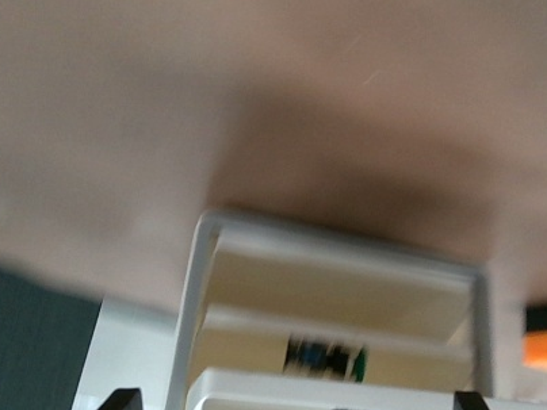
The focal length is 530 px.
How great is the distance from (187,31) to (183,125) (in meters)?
0.091

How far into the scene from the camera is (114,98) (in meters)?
0.338

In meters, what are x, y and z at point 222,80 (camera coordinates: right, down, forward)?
(-0.028, -0.070, 0.302)

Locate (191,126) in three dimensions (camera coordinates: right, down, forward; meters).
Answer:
(-0.053, -0.051, 0.352)

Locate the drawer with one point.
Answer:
(299,389)

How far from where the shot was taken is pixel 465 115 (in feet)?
0.951

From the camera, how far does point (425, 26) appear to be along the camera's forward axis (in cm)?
23.7

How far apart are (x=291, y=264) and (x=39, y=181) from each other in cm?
23.1

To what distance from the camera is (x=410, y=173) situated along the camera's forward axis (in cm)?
36.1

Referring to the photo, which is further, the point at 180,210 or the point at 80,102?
the point at 180,210

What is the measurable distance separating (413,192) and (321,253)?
11.6cm

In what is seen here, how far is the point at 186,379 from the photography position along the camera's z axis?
0.406 m

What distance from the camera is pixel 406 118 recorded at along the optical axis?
0.992 feet

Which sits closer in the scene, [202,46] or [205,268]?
[202,46]

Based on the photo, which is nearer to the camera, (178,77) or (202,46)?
(202,46)

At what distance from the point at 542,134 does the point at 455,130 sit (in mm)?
50

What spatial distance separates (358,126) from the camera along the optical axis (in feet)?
1.050

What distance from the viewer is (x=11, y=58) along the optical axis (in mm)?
319
